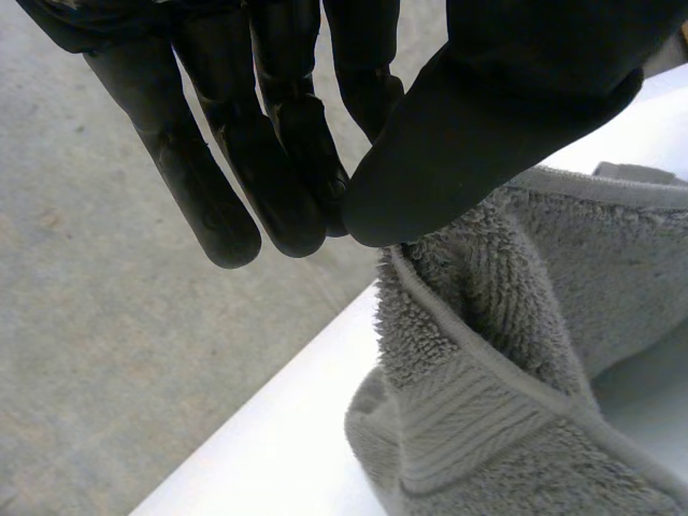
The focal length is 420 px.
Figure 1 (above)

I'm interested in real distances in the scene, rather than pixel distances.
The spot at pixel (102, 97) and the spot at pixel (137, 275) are 10.8 inches apart.
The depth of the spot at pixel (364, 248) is 31.2 inches.
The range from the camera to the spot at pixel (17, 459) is 23.4 inches.
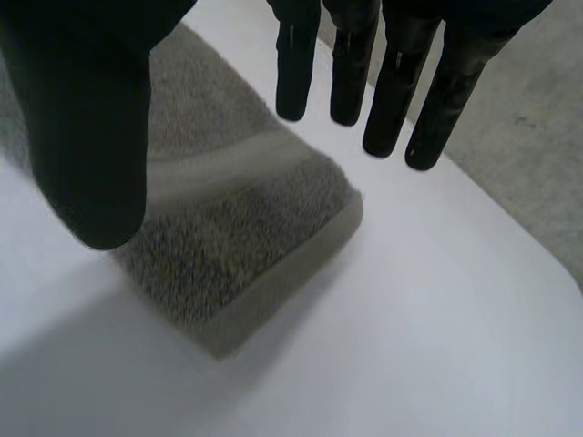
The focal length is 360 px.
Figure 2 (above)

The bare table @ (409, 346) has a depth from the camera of 9.3 inches.
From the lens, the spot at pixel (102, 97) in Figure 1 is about 24.8 inches away.
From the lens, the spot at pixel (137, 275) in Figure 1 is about 25.6 inches away.
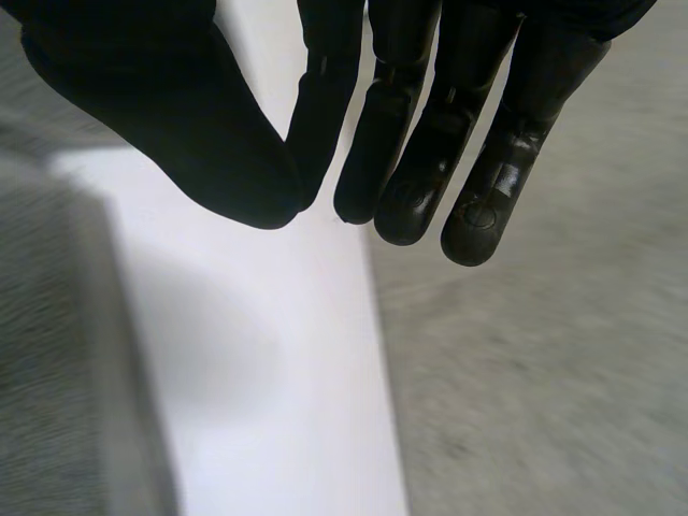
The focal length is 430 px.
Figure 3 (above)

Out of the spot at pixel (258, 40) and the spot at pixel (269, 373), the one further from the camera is the spot at pixel (258, 40).
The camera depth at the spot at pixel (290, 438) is 13.5 inches.
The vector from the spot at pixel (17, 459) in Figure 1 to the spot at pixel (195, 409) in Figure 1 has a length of 9.5 inches.
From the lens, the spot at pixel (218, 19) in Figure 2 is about 16.8 inches away.
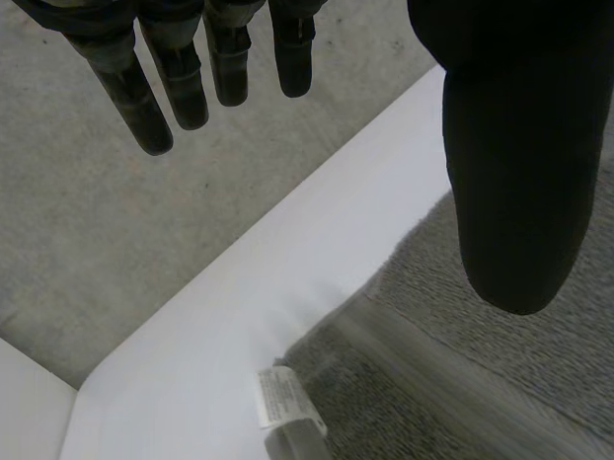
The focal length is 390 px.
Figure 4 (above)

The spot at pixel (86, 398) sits 20.8 inches from the camera.
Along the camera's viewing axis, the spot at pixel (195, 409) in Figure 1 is 26.9 inches out.
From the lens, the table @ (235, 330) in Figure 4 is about 16.7 inches away.
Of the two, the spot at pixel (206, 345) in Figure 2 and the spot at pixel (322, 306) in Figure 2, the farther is the spot at pixel (322, 306) in Figure 2.
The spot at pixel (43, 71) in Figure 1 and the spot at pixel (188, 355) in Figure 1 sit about 18.4 inches from each other.
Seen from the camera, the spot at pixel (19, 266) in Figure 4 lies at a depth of 21.1 inches.
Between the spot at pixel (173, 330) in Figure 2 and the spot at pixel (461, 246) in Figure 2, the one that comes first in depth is the spot at pixel (173, 330) in Figure 2.
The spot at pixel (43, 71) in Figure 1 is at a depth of 23.6 inches.
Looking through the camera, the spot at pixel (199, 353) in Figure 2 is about 6.2 inches away.
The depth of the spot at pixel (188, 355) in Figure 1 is 26.7 inches.
